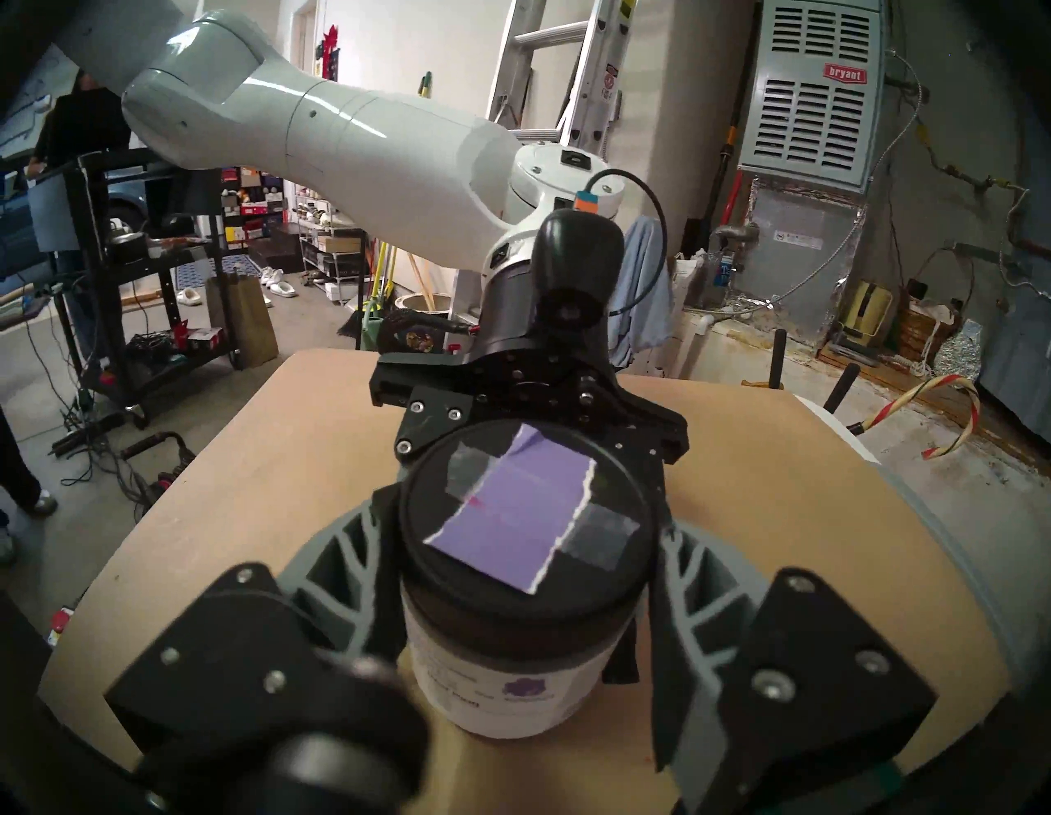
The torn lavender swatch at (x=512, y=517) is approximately 0.028 m in width.
